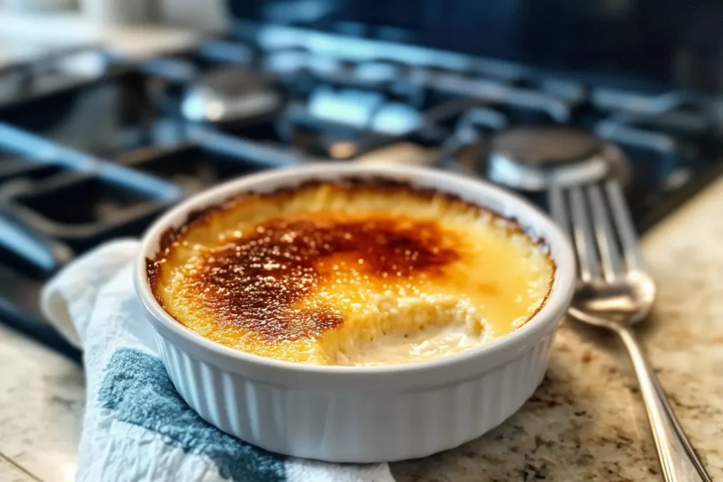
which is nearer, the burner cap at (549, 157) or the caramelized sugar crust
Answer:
the caramelized sugar crust
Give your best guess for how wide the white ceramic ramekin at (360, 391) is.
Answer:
10.9cm
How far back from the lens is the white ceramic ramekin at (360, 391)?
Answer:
30.9cm
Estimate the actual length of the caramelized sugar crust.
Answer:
13.3cm
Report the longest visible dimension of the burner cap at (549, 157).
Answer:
5.8cm
